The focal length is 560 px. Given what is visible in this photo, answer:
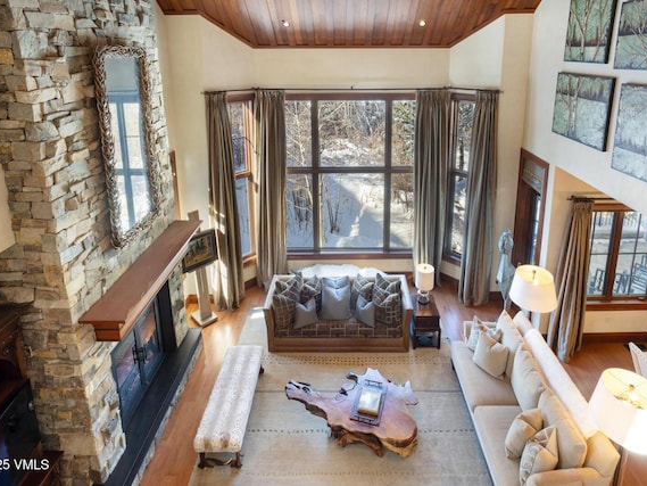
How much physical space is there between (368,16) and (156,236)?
424 cm

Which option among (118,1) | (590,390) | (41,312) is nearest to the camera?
(41,312)

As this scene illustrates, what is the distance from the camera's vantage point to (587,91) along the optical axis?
18.6 ft

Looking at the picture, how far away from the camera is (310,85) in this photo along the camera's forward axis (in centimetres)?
864

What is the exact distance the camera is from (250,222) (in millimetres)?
9199

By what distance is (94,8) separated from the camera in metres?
4.84

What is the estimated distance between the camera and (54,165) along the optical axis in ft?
13.8

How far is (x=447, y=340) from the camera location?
764 cm

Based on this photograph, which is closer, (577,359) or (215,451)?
(215,451)

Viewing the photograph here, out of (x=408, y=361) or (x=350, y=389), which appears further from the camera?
(x=408, y=361)

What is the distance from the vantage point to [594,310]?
7.36 metres

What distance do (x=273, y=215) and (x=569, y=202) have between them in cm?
436

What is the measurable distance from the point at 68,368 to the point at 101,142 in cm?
191

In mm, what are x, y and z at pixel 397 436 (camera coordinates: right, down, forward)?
(716, 1871, 5376)

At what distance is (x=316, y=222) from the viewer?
9.41 m

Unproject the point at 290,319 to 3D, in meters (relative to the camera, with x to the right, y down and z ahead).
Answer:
(-0.43, 1.00, 7.32)

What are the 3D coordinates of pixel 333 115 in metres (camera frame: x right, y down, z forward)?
(0.16, -2.04, 8.90)

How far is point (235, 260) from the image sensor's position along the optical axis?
8.50 meters

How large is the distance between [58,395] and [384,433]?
2961mm

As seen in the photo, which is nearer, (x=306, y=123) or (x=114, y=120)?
(x=114, y=120)

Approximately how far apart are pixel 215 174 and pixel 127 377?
332cm

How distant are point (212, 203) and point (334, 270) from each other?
2.33 meters

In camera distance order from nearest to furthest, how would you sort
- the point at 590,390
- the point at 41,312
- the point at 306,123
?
the point at 41,312, the point at 590,390, the point at 306,123
